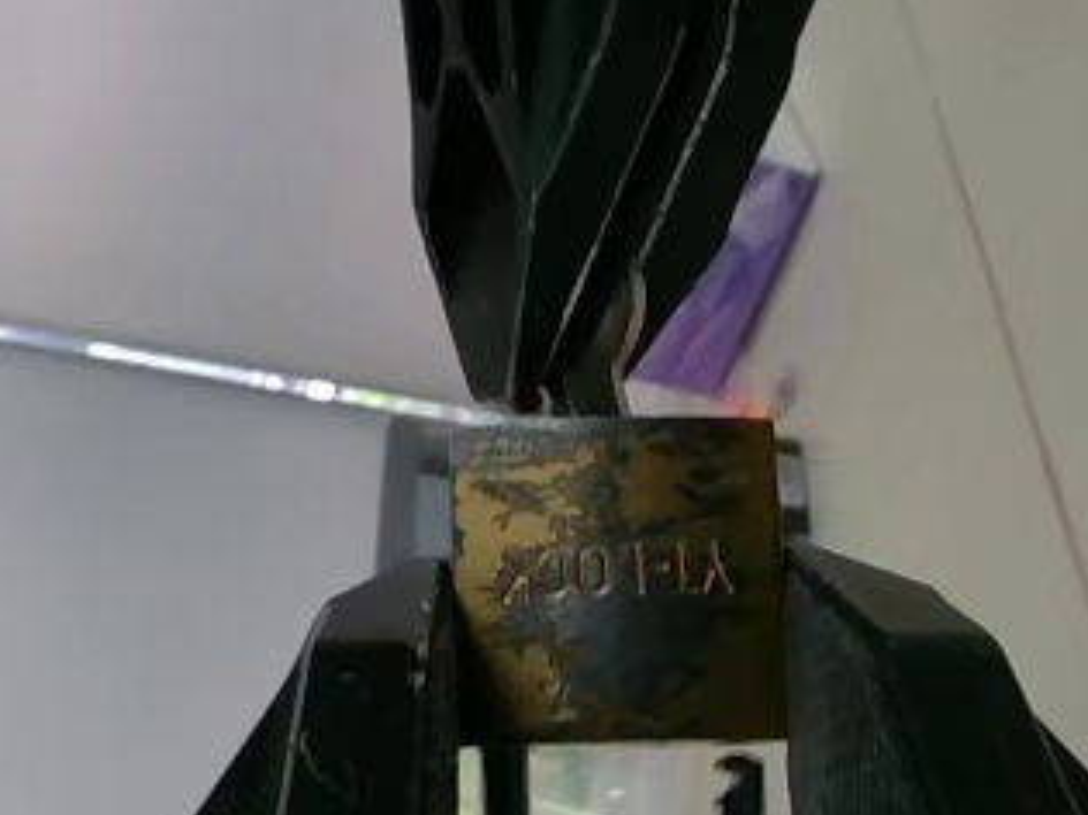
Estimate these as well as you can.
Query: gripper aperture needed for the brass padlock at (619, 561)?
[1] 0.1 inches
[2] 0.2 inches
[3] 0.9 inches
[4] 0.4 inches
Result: 3
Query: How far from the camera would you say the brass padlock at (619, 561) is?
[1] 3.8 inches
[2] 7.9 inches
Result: 1
